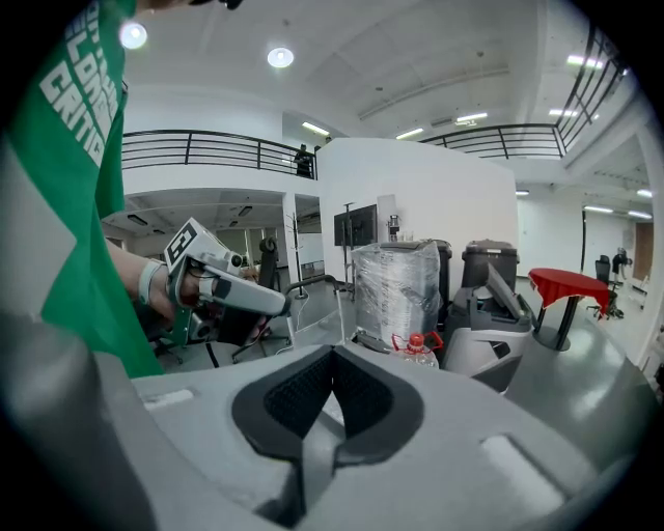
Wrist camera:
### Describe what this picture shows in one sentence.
A wide-angle view from a gripper shows a bright, white-walled indoor space with a person holding a handheld device, plastic-wrapped goods, dark bins, a covered table and an upper level with railings.

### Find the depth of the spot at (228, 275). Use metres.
0.15

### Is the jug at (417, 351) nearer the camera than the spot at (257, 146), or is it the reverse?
jug at (417, 351)

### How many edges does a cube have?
12 edges

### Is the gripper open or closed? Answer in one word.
Closed

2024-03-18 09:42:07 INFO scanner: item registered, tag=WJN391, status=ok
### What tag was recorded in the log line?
WJN391

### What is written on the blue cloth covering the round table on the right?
The cloth on that table is red, not blue, and no writing can be seen on it.

